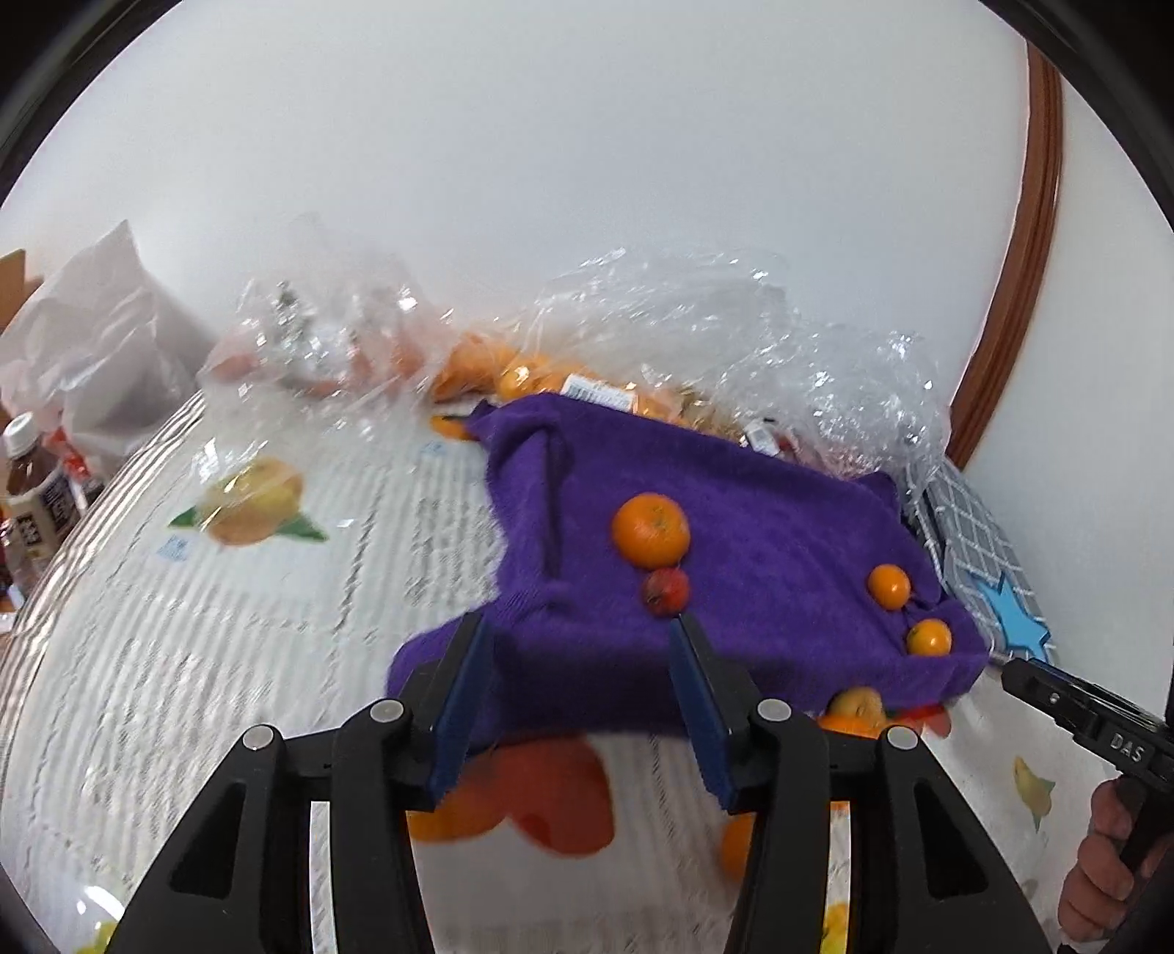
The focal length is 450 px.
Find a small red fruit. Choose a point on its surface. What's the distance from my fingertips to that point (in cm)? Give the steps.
Where the fingertips would meet: pixel (578, 626), depth ≈ 13.1 cm
Small red fruit: pixel (666, 589), depth ≈ 20.4 cm
Forward = object depth - fingertip depth = 20.4 - 13.1 = 7.3 cm
Right of the fingertips ≈ 4.1 cm
Down from the fingertips ≈ 0.3 cm
Straight-line distance = √(forward² + right² + down²) = √(7.3² + 4.1² + 0.3²) = 8.4 cm
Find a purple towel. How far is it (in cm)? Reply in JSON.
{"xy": [771, 529], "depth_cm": 31.5}
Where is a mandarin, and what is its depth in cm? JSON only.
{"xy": [651, 530], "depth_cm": 22.3}
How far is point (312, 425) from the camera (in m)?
0.241
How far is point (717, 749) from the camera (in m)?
0.069
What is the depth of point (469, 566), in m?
0.209
